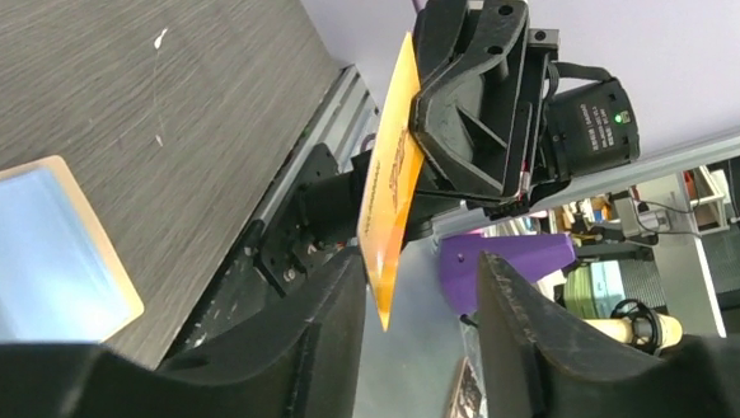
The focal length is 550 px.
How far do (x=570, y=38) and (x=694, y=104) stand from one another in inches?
7.99

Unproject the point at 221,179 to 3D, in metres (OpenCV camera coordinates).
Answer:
(-0.118, -0.024, 0.457)

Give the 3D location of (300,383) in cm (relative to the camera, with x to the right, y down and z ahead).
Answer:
(-0.9, 2.4, 7.6)

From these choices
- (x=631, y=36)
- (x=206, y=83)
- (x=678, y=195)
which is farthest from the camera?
(x=678, y=195)

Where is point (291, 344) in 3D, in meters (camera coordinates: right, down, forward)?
(-0.011, 0.020, 0.083)

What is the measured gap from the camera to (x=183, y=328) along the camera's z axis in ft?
1.259

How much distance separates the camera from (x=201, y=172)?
1.439 feet

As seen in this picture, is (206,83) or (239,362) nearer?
(239,362)

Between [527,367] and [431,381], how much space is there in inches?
26.29

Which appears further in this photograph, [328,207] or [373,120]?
[373,120]

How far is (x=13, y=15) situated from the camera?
333 millimetres

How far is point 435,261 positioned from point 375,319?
0.251 m

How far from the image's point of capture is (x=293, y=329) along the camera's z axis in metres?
0.090

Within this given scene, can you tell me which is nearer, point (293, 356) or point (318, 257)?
point (293, 356)

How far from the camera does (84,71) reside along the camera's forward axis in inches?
14.38

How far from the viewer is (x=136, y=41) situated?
41.3 centimetres

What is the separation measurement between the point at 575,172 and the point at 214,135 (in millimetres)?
288

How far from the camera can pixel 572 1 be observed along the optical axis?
25.59 inches

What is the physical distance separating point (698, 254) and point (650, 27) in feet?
1.552

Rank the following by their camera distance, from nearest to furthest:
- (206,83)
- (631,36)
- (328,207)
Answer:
(206,83) → (328,207) → (631,36)

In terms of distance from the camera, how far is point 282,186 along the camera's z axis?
0.527 m

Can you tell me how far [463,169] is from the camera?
0.224 meters

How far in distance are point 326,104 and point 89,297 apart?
1.324 ft
